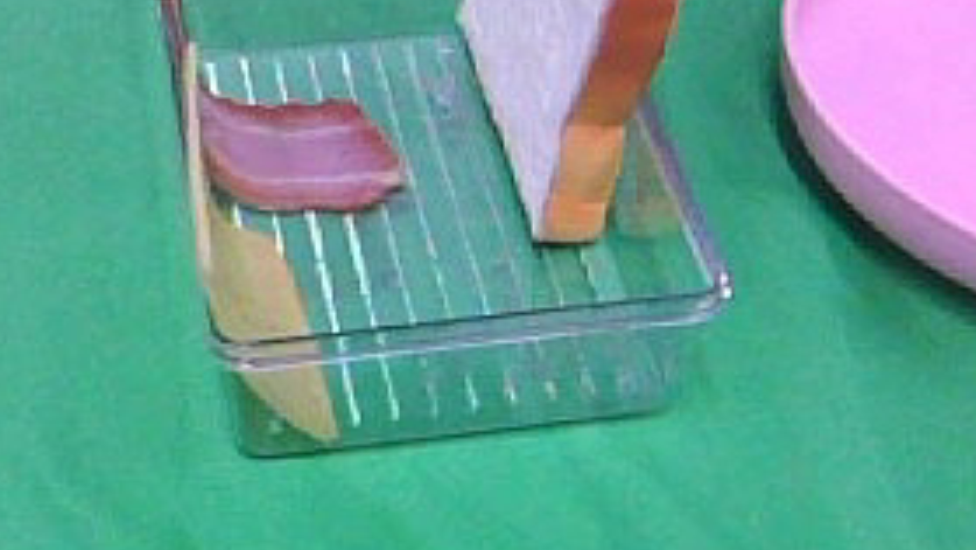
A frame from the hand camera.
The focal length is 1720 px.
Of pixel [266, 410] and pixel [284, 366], pixel [284, 366] is higher.
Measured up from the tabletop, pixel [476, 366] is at 29 mm.
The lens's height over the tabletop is 360 mm.
